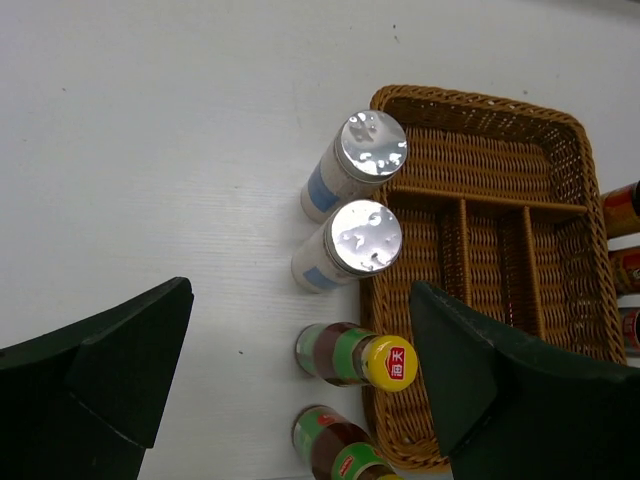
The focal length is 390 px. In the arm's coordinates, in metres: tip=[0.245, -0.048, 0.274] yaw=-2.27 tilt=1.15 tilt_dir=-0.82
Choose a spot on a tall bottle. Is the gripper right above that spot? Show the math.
Tall bottle: at (343, 354)
Going straight down, the gripper lands at: (239, 321)
Gap right in the image ≈ 0.061 m
Gap up in the image ≈ -0.028 m
Image right, in the arm's axes = (cos(yaw), sin(yaw)) = (cos(-2.27), sin(-2.27)) = (-0.644, -0.765)
Image up, in the arm's axes = (-sin(yaw), cos(yaw)) = (0.765, -0.644)
Move = gap right × image right + gap up × image up = 0.061 × (-0.644, -0.765) + (-0.028) × (0.765, -0.644) = (-0.061, -0.029) m
Goal = tip + move = (0.245, -0.048) + (-0.061, -0.029) = (0.184, -0.077) m
Length of the move = √((-0.061)² + (-0.029)²) = 0.068 m
Lined up (within 0.02 m)? 0.068 ≥ 0.02, so no
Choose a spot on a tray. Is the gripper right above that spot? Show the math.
Tray: at (503, 250)
Going straight down, the gripper lands at: (239, 321)
Gap right in the image ≈ 0.314 m
Gap up in the image ≈ 0.091 m
Image right, in the arm's axes = (cos(yaw), sin(yaw)) = (cos(-2.27), sin(-2.27)) = (-0.644, -0.765)
Image up, in the arm's axes = (-sin(yaw), cos(yaw)) = (0.765, -0.644)
Move = gap right × image right + gap up × image up = 0.314 × (-0.644, -0.765) + 0.091 × (0.765, -0.644) = (-0.133, -0.299) m
Goal = tip + move = (0.245, -0.048) + (-0.133, -0.299) = (0.112, -0.347) m
Length of the move = √((-0.133)² + (-0.299)²) = 0.327 m
Lined up (within 0.02 m)? 0.327 ≥ 0.02, so no
